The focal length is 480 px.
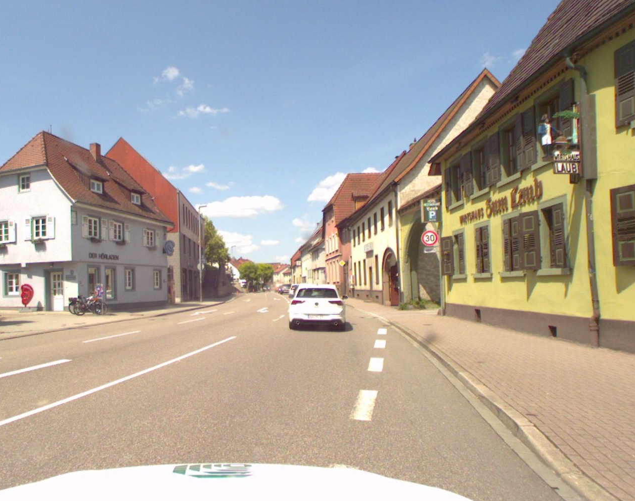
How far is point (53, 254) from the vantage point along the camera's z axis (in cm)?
2300

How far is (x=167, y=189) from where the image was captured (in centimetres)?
4032

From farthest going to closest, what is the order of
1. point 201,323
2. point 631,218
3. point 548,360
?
1. point 201,323
2. point 631,218
3. point 548,360

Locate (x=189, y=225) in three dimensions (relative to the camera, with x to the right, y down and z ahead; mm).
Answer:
(-12805, -2481, 46340)

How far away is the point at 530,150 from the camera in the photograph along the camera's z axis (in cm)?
1325

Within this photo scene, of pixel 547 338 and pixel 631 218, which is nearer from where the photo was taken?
pixel 631 218

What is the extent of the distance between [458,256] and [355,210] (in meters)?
23.1

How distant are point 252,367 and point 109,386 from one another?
2.74 m

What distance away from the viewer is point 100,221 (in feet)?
83.1

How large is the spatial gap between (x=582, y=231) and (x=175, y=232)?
33.8m

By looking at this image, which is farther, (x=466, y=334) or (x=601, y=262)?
(x=466, y=334)

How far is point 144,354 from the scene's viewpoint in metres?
9.74

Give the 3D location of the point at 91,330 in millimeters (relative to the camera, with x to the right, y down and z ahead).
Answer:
(-8125, 2832, 15899)

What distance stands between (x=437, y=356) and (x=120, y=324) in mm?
13573

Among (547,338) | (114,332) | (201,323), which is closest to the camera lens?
(547,338)

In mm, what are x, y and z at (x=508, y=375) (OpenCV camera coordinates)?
(2705, 1866, 7978)

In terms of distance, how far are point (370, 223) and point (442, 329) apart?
19.8 meters

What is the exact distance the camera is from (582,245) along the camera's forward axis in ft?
36.9

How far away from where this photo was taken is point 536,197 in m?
13.1

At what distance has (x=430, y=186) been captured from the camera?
25.8 metres

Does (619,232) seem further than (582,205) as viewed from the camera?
No

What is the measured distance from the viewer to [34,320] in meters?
19.4

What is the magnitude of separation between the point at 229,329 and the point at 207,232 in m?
50.3
